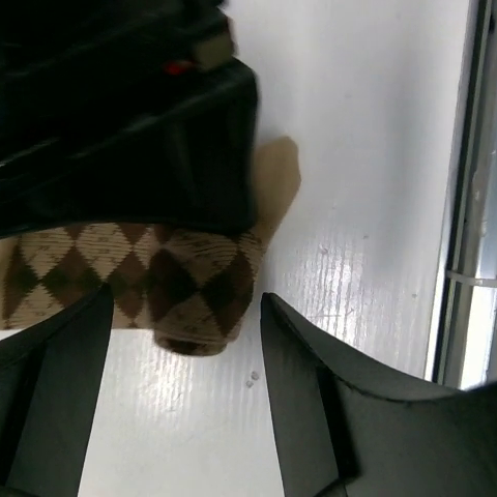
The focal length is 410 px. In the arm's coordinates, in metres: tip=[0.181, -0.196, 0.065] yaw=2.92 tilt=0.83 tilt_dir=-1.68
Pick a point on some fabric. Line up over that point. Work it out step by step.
Fabric: pixel (181, 284)
Spot straight below the gripper: (191, 294)
Offset right in the image ≈ -0.004 m
Offset up in the image ≈ 0.004 m
Image right, in the arm's axes = (cos(yaw), sin(yaw)) = (cos(2.92), sin(2.92)) = (-0.976, 0.220)
Image up, in the arm's axes = (-sin(yaw), cos(yaw)) = (-0.220, -0.976)
Move = offset right × image right + offset up × image up = -0.004 × (-0.976, 0.220) + 0.004 × (-0.220, -0.976) = (0.003, -0.005) m
Target = tip + move = (0.181, -0.196) + (0.003, -0.005) = (0.184, -0.201) m
Distance to move = √(0.003² + (-0.005)²) = 0.006 m
Lined up to begin with (within 0.02 m)? 0.006 < 0.02, so yes
